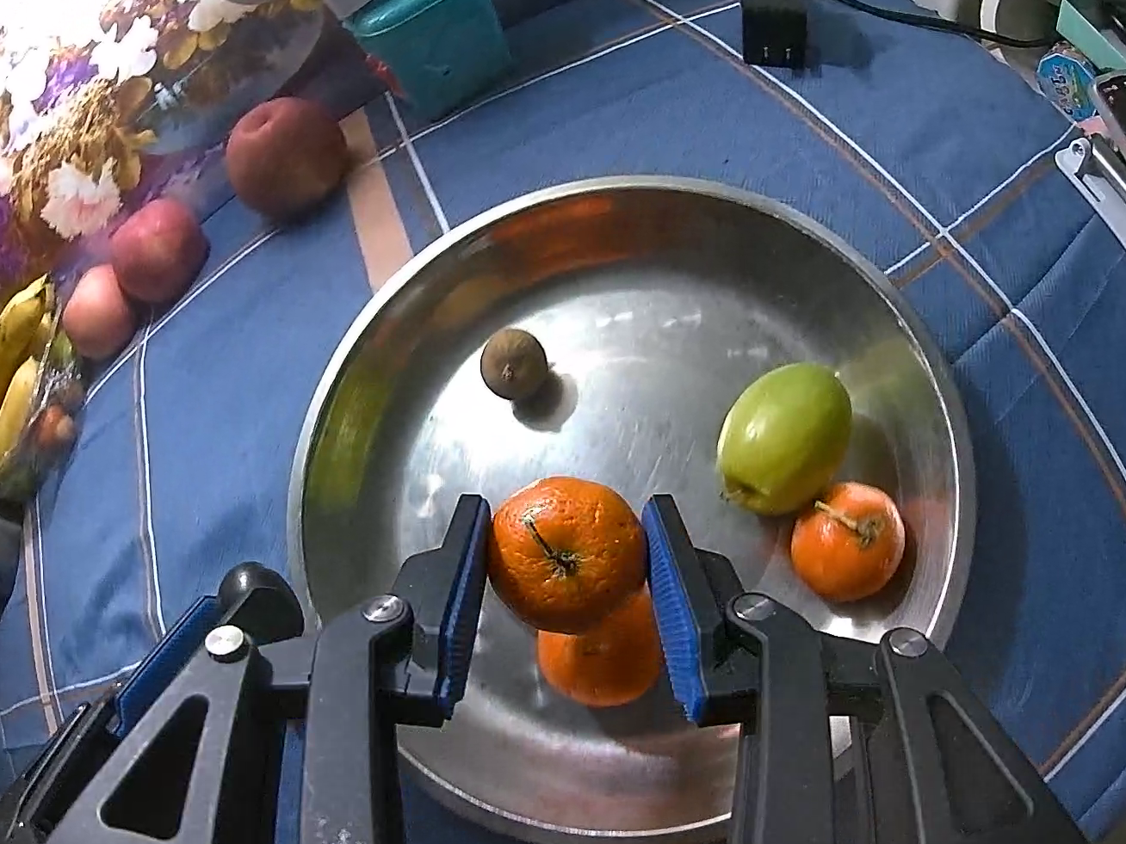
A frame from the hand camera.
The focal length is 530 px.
Out of the orange and the small brown fruit, closest to the camera is the orange.
The width of the small brown fruit is 0.027 m.
